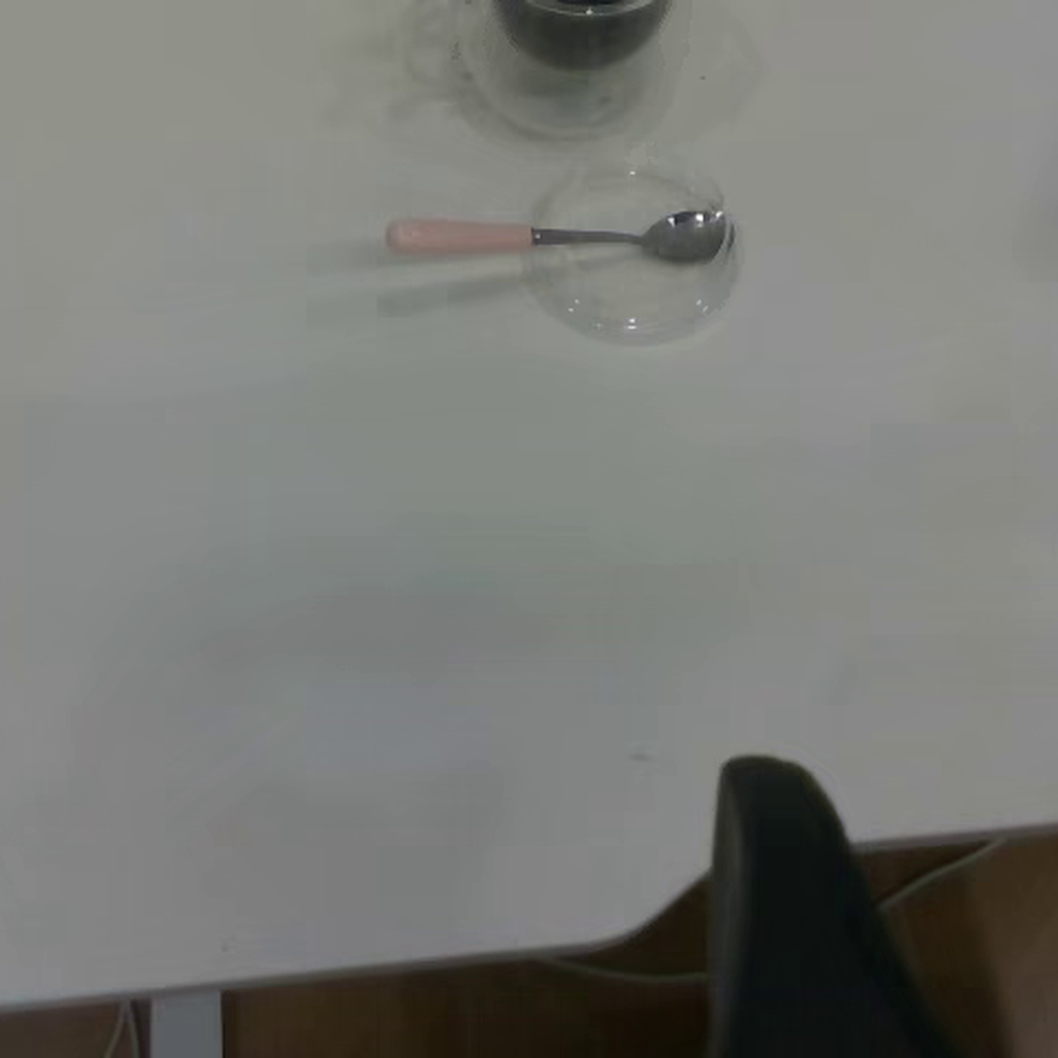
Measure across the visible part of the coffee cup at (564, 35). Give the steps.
True size ≈ 5.7 cm
Edge pixels: (510, 35), (651, 35)
Size in pixels = 651 - 510 = 141 px
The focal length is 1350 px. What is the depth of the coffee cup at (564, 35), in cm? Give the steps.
Depth = focal length × true size / size in pixels = 1350 × 5.7 / 141 = 54.6 cm
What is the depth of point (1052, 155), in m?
0.588
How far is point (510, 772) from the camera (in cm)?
46.9
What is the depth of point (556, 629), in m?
0.491
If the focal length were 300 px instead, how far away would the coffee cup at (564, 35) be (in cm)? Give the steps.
Depth = focal length × true size / size in pixels = 300 × 5.7 / 141 = 12.1 cm
